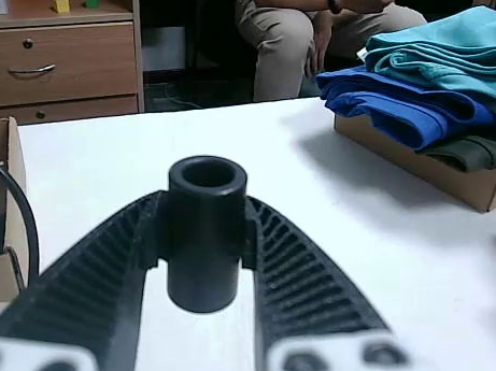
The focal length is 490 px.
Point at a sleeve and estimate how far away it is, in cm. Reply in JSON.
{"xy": [204, 238], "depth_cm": 12.1}
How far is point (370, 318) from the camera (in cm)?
8.7
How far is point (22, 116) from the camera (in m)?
1.100
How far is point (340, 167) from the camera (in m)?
0.385
